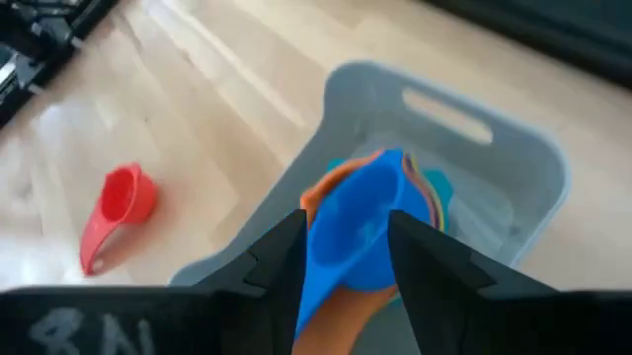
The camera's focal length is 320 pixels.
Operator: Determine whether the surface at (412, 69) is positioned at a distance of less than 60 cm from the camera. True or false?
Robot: True
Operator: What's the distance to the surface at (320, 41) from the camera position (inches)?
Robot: 12.7 in
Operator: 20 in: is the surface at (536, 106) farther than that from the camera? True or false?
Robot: False
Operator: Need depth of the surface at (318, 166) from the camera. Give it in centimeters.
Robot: 24.4 cm
